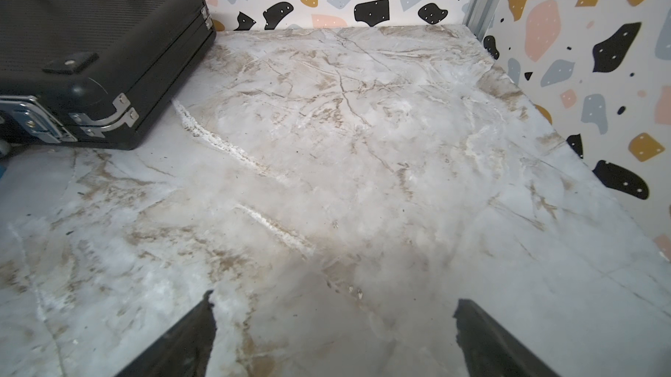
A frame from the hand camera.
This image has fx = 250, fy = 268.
- EE-frame delta to the black briefcase at (83, 49) (cm): left: 20.6, up: 8.2, forward: 15.5
